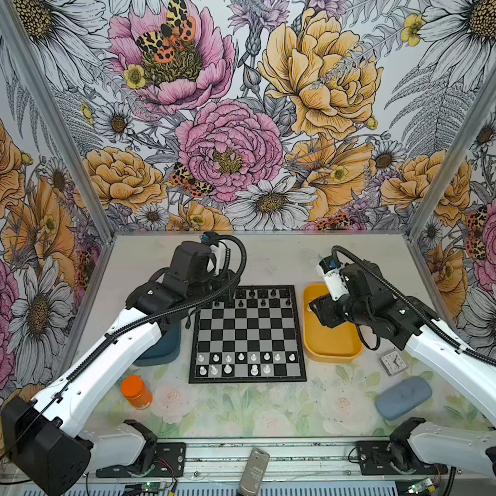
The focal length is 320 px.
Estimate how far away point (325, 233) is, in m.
1.28
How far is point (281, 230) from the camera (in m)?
1.28
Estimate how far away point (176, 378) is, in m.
0.88
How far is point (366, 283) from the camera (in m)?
0.58
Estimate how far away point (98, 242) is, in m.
1.21
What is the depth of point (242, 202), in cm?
117.0
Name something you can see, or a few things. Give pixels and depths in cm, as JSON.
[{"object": "orange pill bottle", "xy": [137, 394], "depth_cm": 76.2}]
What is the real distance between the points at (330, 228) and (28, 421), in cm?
112.2
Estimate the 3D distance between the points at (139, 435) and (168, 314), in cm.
31.3
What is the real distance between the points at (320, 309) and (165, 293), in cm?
34.7
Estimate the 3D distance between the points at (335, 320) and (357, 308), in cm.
7.9
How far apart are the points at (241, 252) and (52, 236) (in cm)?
64.8
